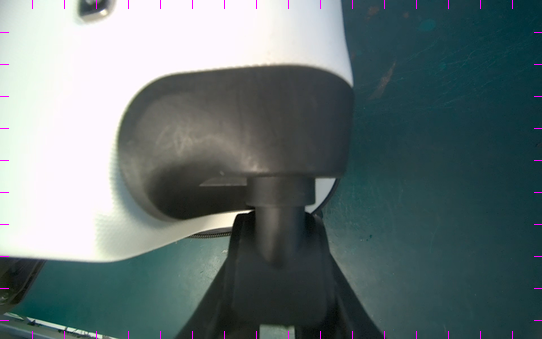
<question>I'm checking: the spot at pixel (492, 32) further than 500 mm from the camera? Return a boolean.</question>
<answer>False</answer>
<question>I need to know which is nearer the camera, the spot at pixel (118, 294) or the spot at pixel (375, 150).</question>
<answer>The spot at pixel (375, 150).</answer>
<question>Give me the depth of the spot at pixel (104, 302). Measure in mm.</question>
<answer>286 mm.</answer>
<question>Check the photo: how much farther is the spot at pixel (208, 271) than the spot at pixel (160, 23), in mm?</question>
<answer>195 mm.</answer>
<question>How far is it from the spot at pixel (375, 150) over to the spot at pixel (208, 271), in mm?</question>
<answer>262 mm.</answer>
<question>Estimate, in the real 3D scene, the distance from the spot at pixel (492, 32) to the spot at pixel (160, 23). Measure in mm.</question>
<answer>351 mm.</answer>
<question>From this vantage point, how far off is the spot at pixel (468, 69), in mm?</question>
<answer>223 mm.</answer>
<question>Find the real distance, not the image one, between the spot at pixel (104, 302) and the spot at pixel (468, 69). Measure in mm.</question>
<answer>573 mm.</answer>
